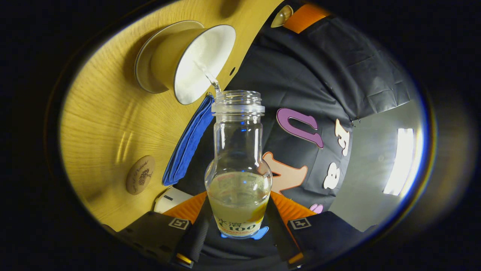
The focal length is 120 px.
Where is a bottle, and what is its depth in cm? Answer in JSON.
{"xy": [238, 171], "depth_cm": 8.9}
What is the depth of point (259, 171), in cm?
9.3
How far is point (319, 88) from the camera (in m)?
0.726
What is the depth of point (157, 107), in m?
0.148
